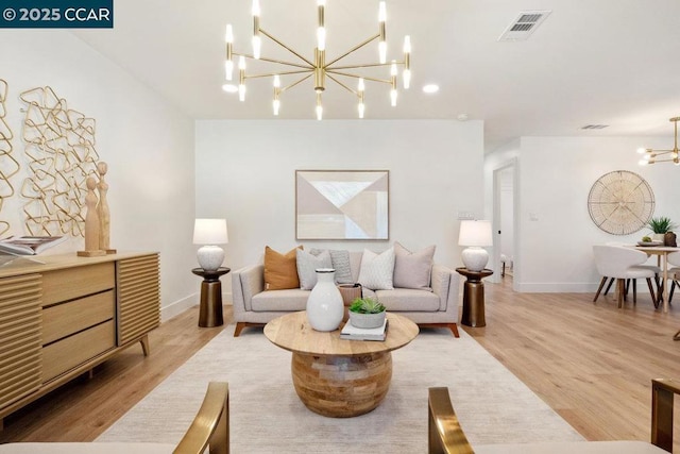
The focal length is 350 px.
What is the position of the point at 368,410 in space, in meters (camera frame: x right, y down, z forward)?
(0.16, 1.04, 1.95)

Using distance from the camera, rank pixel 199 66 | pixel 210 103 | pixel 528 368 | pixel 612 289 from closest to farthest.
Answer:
pixel 528 368
pixel 199 66
pixel 210 103
pixel 612 289

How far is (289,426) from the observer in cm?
185

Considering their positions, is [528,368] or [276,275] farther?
[276,275]

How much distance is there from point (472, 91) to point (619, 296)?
3.44 meters

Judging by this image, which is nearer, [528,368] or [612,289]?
[528,368]

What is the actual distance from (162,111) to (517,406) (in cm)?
440

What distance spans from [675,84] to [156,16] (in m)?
4.92

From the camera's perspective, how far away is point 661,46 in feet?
9.29

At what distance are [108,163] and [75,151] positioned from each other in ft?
1.28

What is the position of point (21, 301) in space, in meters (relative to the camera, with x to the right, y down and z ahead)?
(-1.55, 0.36, 1.68)

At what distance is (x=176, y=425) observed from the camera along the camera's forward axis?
188cm

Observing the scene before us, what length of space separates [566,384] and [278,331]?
2010 millimetres

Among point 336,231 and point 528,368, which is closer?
point 528,368

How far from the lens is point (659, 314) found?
433 cm

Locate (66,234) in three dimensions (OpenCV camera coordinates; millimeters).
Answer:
(-2075, 56, 2621)

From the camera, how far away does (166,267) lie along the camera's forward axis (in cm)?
408

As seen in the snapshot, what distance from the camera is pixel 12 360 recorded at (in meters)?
1.63

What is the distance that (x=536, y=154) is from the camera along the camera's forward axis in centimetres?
573

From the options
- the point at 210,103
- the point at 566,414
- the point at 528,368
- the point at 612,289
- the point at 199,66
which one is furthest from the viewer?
the point at 612,289

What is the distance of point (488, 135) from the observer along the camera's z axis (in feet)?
18.7

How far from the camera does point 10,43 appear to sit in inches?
87.0

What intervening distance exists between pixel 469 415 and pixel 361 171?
344cm
